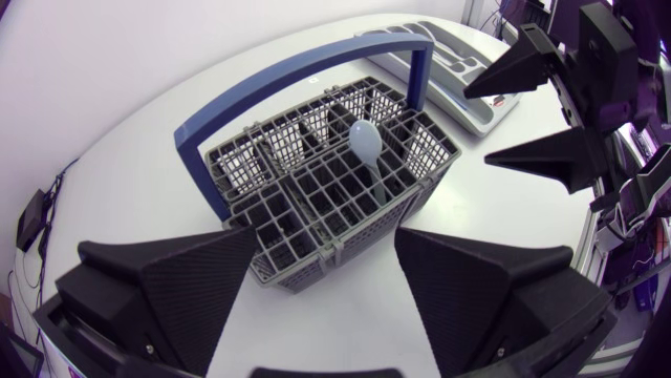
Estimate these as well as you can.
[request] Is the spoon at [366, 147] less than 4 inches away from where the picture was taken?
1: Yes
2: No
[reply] 2: No
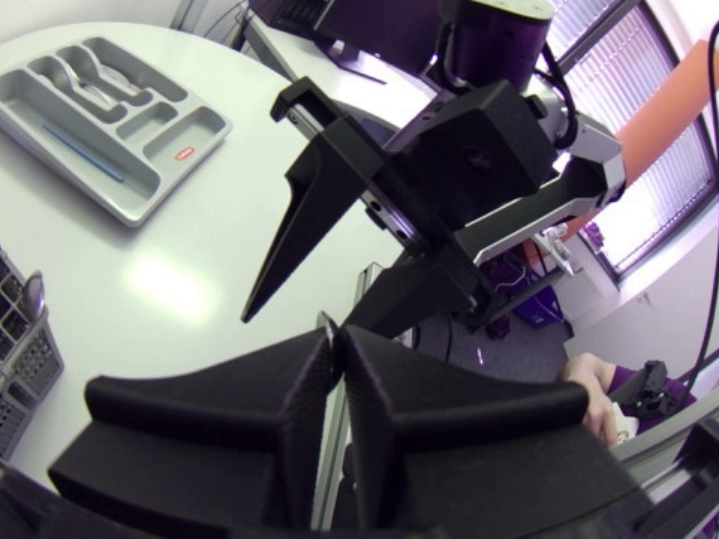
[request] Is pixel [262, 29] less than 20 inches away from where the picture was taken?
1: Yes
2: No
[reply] 2: No
